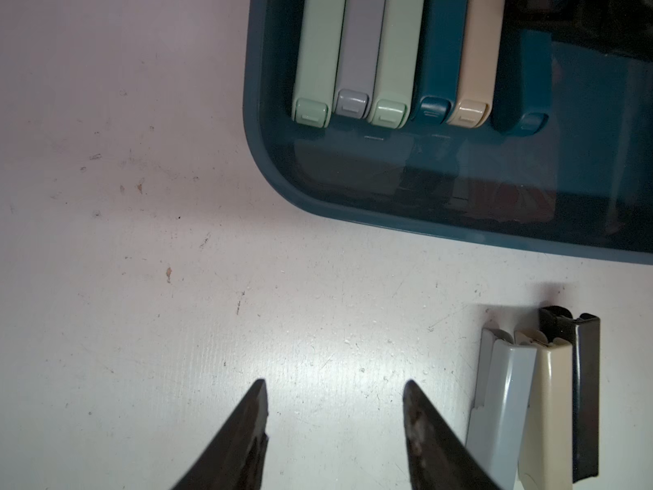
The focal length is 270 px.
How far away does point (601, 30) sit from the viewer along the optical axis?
0.510ft

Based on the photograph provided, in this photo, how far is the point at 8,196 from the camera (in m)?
0.191

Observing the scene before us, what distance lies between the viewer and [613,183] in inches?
9.85

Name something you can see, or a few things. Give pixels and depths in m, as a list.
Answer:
- worktop (151, 254): 0.204 m

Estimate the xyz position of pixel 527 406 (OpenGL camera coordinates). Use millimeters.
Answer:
(158, -119, -215)

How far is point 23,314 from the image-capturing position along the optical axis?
0.196 m

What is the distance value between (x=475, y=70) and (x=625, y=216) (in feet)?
0.658

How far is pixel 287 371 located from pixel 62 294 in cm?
17.0

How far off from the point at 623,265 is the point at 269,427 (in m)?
0.353

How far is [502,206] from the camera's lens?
0.777ft

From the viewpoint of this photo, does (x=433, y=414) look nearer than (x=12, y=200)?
Yes

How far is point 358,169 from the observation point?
0.219 m

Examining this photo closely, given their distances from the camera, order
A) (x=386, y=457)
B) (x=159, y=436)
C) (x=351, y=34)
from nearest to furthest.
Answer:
1. (x=351, y=34)
2. (x=159, y=436)
3. (x=386, y=457)

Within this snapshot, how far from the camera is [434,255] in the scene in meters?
0.233

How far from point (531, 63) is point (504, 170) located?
0.075 meters

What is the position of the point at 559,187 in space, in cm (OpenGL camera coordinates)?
(21.1, 4.9, -24.3)

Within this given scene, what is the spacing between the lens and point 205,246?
0.209 m

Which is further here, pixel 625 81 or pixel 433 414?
pixel 625 81
